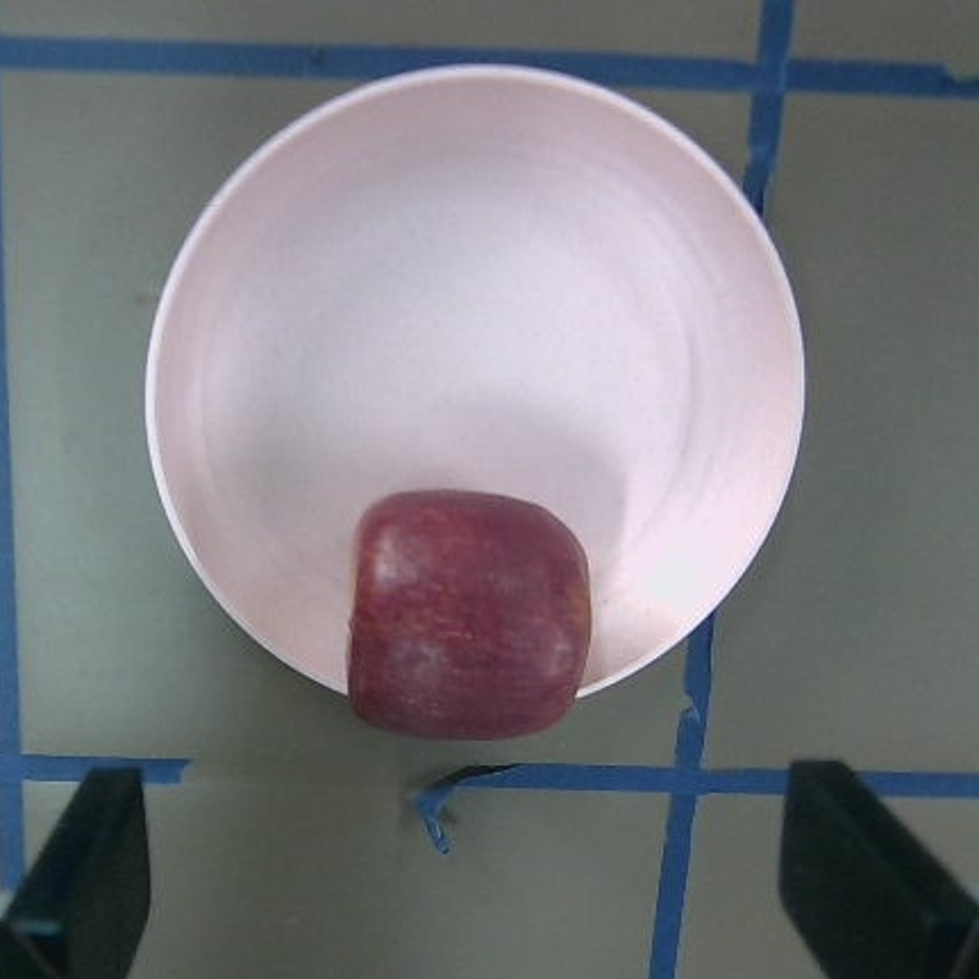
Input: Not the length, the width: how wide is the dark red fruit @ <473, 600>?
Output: About 6.4 cm across.
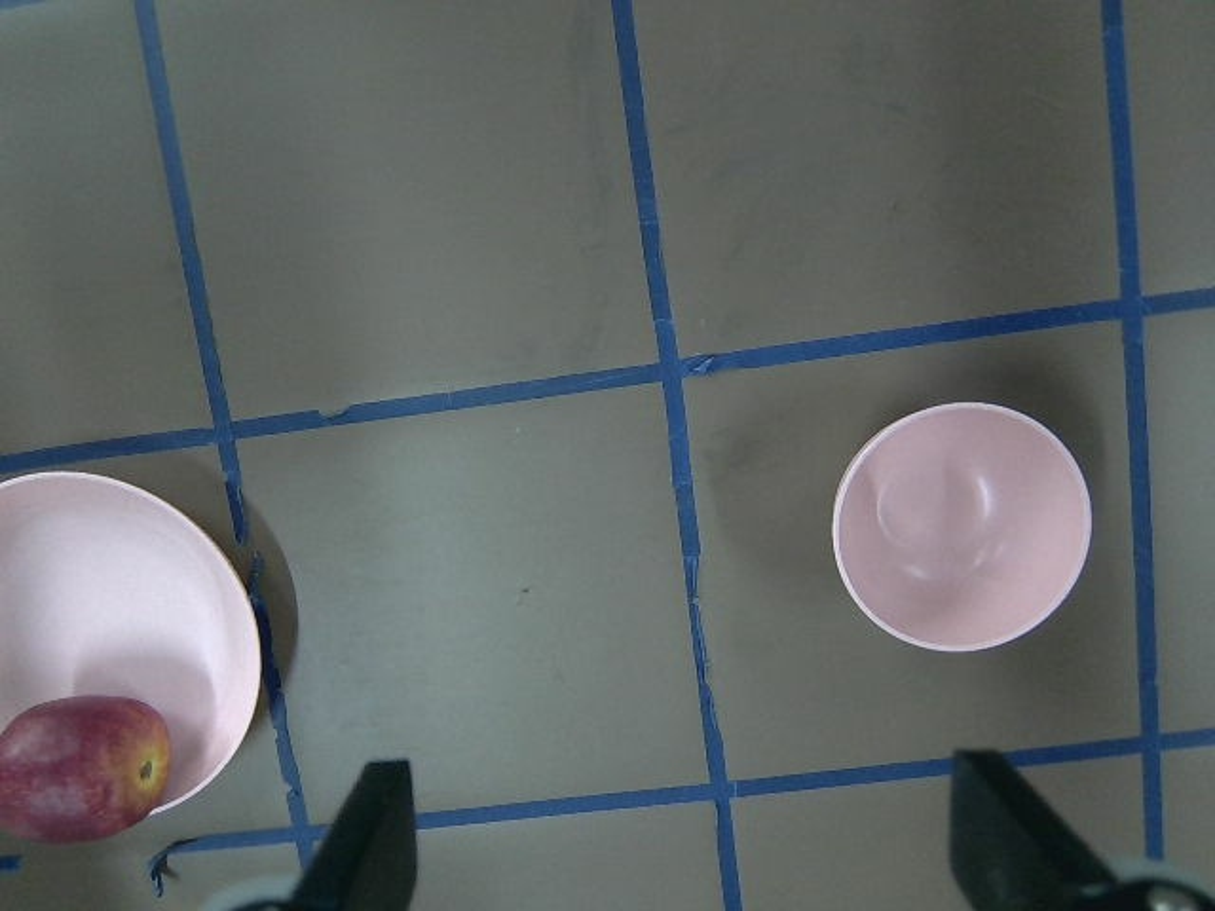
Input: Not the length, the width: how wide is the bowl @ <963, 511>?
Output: About 11.6 cm across.
